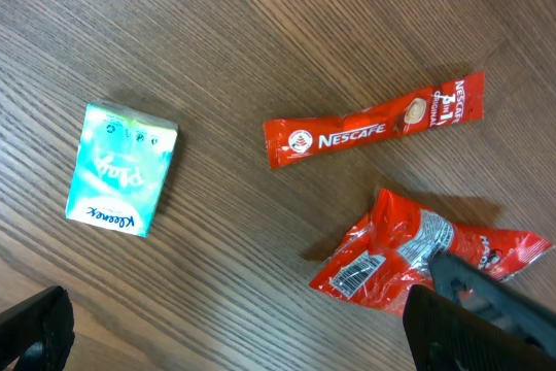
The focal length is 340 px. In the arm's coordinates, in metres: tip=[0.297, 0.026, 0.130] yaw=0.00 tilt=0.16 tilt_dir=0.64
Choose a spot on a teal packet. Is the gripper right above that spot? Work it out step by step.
Teal packet: pixel (129, 137)
Going straight down, the gripper lands at: (210, 162)
Error right in the image ≈ -0.046 m
Error up in the image ≈ 0.025 m
Image right, in the arm's axes = (cos(yaw), sin(yaw)) = (cos(0.00), sin(0.00)) = (1.000, 0.000)
Image up, in the arm's axes = (-sin(yaw), cos(yaw)) = (0.000, 1.000)
Move = error right × image right + error up × image up = -0.046 × (1.000, 0.000) + 0.025 × (0.000, 1.000) = (-0.046, 0.025) m
Goal = tip + move = (0.297, 0.026) + (-0.046, 0.025) = (0.251, 0.051) m
Length of the move = √((-0.046)² + 0.025²) = 0.052 m
Lined up (within 0.02 m)? 0.052 ≥ 0.02, so no
